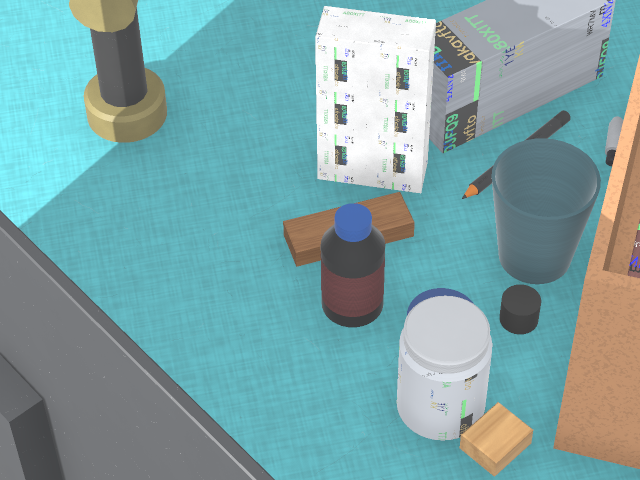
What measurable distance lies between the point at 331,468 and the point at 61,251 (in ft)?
1.07

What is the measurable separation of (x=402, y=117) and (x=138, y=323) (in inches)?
11.31

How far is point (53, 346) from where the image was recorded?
928 millimetres

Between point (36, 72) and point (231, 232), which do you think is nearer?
point (231, 232)

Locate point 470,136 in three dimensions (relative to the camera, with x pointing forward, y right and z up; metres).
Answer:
(1.516, 0.140, 0.096)

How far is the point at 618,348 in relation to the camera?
1.19 m

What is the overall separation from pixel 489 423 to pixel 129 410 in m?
0.48

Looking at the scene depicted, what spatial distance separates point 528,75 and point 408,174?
0.494 feet

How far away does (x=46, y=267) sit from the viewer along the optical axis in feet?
2.84

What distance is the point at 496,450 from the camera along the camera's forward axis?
1.28 meters

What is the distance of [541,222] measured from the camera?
4.363 feet

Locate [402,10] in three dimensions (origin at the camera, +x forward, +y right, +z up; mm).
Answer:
(1636, 83, 230)

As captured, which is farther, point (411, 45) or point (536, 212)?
point (536, 212)

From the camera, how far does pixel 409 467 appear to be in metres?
1.30

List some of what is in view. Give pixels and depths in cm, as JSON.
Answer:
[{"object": "box", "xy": [512, 62], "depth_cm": 147.3}, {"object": "cup", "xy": [542, 192], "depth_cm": 141.9}]

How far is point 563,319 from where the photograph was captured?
1388mm

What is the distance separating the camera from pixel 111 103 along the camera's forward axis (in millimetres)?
1505

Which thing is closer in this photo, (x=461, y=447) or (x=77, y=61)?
(x=461, y=447)
